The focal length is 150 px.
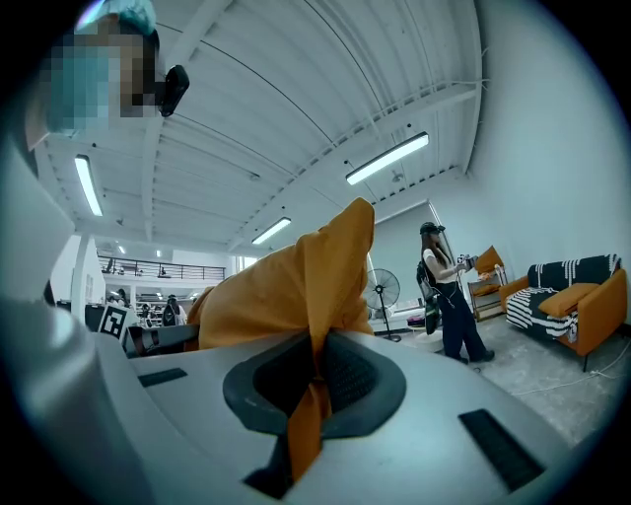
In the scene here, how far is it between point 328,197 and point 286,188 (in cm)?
90.9

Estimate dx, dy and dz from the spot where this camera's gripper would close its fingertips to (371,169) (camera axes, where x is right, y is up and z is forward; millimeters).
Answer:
(709, 1168, 1622)

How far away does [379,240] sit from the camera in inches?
137.47

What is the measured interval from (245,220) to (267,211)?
0.63 m

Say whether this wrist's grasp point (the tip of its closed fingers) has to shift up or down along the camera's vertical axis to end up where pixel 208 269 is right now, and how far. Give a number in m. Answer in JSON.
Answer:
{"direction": "down", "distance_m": 0.670}

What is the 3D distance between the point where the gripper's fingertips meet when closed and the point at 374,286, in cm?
305.3

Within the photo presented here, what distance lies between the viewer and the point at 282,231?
12.563ft

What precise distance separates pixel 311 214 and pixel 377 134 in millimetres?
2139

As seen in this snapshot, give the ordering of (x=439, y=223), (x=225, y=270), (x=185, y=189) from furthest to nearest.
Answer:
(x=225, y=270), (x=439, y=223), (x=185, y=189)

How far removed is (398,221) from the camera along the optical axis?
321.6 cm

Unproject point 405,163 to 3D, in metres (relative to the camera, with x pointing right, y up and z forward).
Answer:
(1.555, 1.607, 2.155)

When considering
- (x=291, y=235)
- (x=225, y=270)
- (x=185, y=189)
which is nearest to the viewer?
(x=185, y=189)

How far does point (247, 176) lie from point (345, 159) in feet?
4.61

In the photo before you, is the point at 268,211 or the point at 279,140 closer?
the point at 279,140

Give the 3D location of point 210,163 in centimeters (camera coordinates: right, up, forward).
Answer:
(-140.0, 118.9, 151.1)

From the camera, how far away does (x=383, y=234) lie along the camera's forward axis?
11.271ft

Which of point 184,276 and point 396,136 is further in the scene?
point 184,276

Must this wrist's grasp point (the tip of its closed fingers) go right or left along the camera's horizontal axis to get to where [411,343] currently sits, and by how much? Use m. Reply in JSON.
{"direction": "right", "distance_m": 1.619}

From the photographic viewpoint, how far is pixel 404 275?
9.988ft

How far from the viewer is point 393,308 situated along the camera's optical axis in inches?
123.70

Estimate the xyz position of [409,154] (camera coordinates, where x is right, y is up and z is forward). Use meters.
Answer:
(1.527, 1.658, 1.958)

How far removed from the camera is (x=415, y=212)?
298.7 cm

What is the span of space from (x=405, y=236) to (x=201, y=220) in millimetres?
4440

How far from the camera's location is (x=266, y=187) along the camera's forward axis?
2230 millimetres

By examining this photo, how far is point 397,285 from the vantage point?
252.6cm

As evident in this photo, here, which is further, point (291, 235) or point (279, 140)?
point (291, 235)

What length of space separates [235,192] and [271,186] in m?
0.62
